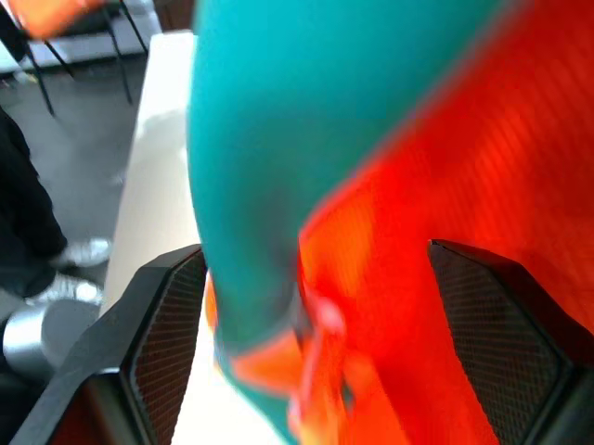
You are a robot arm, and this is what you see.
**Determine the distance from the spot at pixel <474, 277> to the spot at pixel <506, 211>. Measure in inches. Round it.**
Roughly 1 in.

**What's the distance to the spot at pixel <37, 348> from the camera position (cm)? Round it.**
Somewhere near 37 cm.

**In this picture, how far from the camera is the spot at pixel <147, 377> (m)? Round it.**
It's 0.06 m away.

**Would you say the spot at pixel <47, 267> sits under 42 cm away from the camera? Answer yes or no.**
No.

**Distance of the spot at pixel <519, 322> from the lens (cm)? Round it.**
That's 7 cm.

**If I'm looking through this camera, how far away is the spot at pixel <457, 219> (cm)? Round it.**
Depth: 10 cm.

